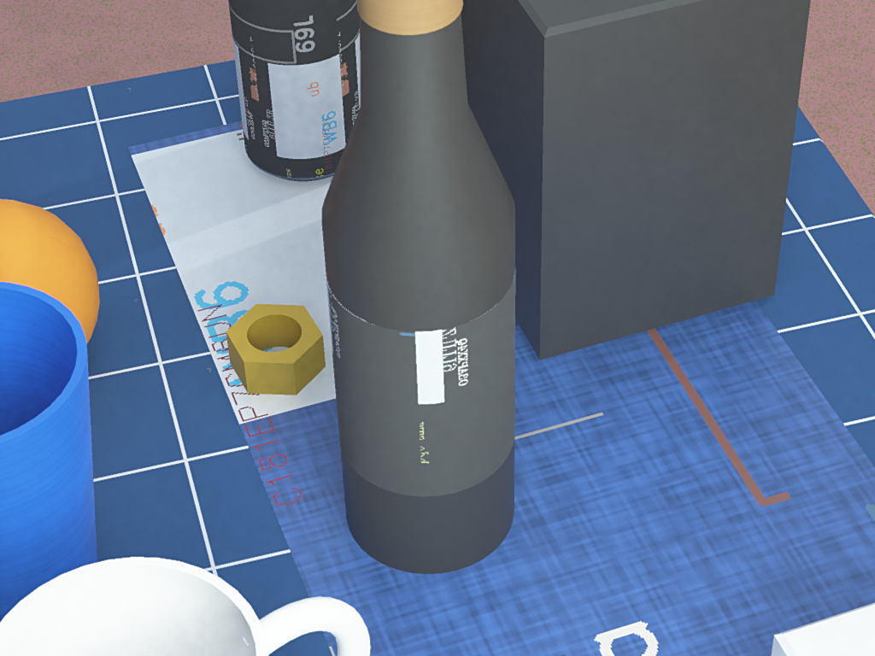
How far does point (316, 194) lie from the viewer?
844 millimetres

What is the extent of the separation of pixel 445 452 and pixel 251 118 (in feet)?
0.779

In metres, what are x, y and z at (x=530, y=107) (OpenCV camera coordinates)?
(0.032, -0.077, 0.696)

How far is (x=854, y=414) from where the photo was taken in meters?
0.743

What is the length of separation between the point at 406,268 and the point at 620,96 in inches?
5.31

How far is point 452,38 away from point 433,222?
5.7 cm

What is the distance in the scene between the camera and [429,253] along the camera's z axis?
59.4cm

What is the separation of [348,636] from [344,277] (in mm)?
109

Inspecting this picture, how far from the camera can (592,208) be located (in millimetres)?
722

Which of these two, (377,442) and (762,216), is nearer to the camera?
(377,442)

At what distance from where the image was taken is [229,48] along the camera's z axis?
2.282 m

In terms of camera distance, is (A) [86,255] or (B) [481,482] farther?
(A) [86,255]

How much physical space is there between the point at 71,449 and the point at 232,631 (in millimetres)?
85

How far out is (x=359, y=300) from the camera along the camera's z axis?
61.2 centimetres

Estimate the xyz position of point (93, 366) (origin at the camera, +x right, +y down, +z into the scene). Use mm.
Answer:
(-132, 15, 771)

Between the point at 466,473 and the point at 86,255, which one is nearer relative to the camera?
the point at 466,473

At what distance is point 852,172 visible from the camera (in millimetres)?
2091

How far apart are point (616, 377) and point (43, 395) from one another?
0.720ft

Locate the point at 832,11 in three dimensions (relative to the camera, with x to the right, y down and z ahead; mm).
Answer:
(455, -365, 2307)

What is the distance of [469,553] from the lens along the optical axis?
2.259ft

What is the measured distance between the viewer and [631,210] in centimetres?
72.9
